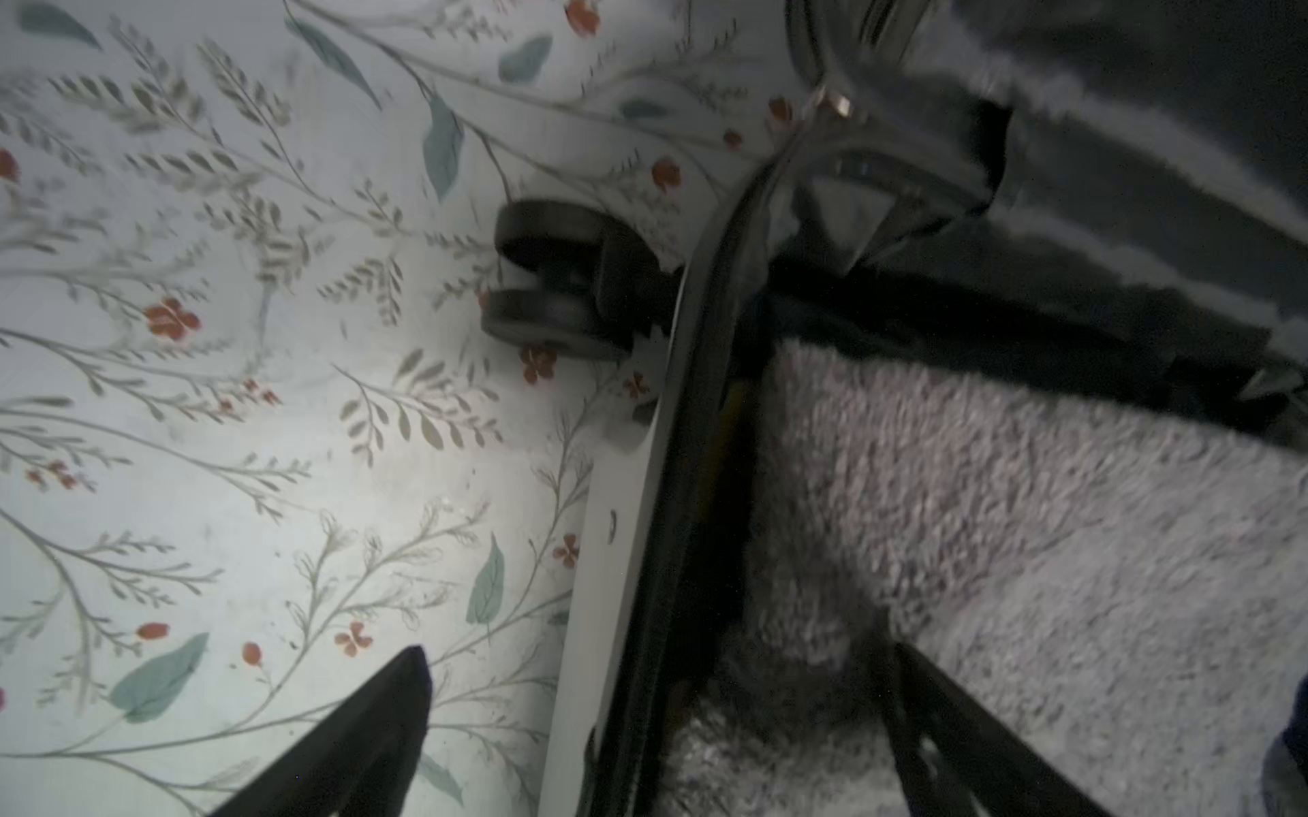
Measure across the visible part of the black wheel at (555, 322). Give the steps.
Physical size ≈ 5.1 cm
Edges: (483, 310), (630, 335)
Size in the image = √((630 − 483)² + (335 − 310)²) = 149 px
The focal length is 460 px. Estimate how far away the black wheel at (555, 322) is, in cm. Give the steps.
Depth = focal length × physical size / size in the image = 460 × 5.1 / 149 = 15.7 cm
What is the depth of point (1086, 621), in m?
0.129
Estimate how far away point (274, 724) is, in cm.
17.1
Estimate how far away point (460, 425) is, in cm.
19.2
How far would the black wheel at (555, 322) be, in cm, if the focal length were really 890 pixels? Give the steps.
Depth = focal length × physical size / size in the image = 890 × 5.1 / 149 = 30.5 cm
